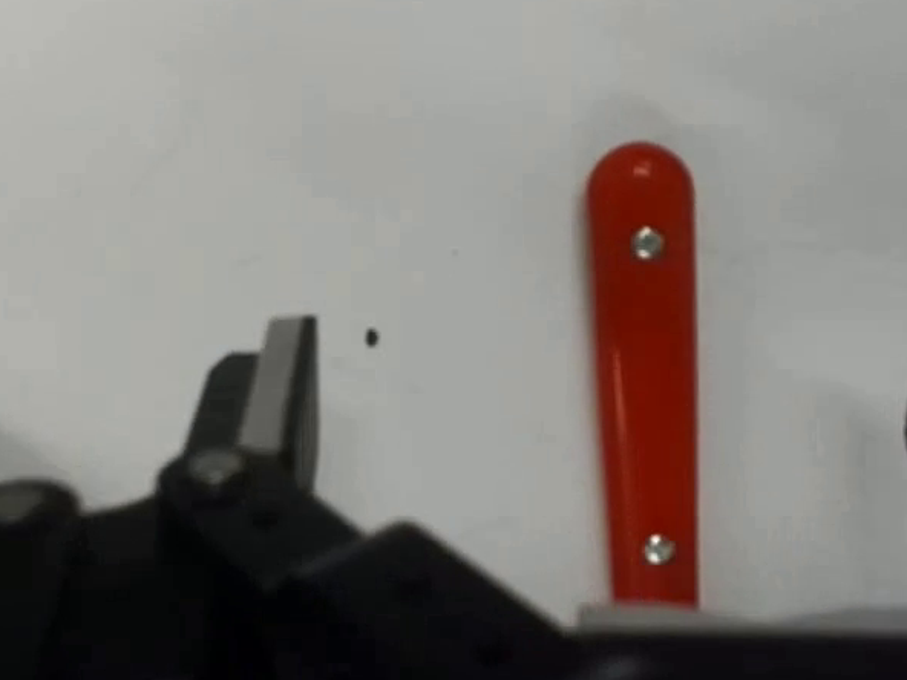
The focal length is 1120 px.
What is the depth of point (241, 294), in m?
0.202
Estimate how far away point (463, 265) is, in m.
0.198
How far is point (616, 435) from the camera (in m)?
0.194
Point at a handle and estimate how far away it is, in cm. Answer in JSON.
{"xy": [641, 183], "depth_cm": 19.0}
